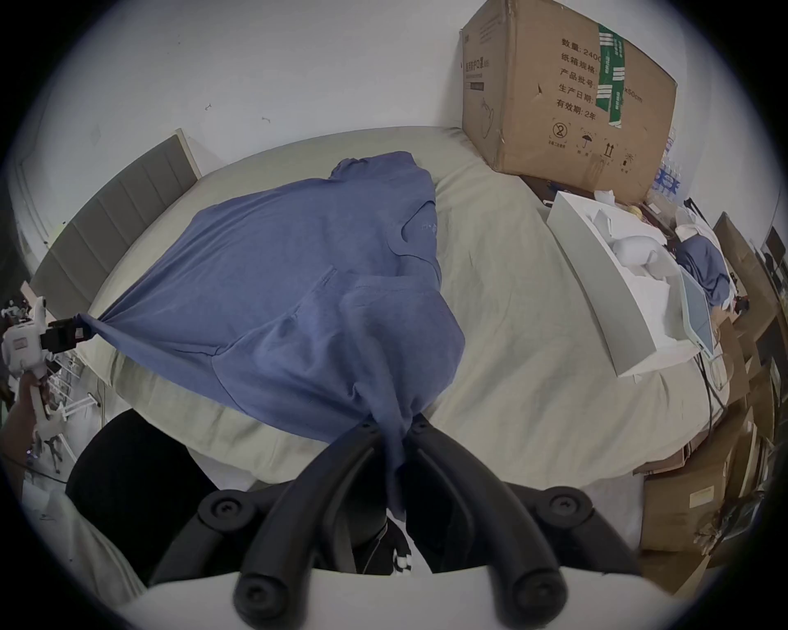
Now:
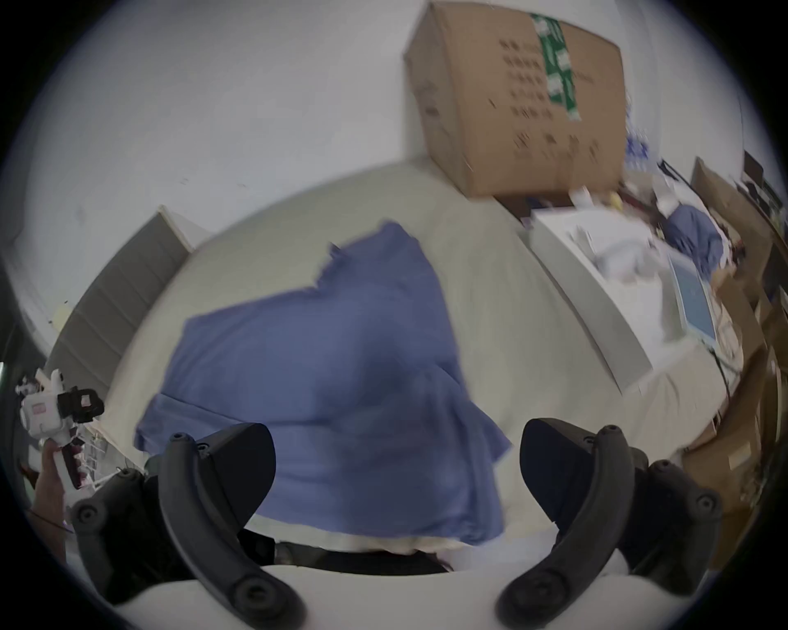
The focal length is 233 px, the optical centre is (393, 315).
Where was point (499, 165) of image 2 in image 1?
[532, 147]
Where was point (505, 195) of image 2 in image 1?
[531, 177]
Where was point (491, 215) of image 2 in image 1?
[513, 187]
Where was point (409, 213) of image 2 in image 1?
[432, 167]
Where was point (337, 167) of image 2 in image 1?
[368, 119]
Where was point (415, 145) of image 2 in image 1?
[451, 115]
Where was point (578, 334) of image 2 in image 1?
[582, 309]
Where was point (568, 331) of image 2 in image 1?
[573, 302]
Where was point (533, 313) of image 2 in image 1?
[541, 277]
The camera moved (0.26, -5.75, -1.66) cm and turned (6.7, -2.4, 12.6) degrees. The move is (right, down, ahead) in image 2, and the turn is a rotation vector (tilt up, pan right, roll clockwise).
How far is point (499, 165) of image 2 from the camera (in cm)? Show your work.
In image 1: (532, 147)
Lens distortion: too large to triangulate
Depth: about 43.8 cm
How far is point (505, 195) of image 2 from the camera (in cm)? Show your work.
In image 1: (531, 177)
Lens distortion: too large to triangulate
Depth: about 48.8 cm
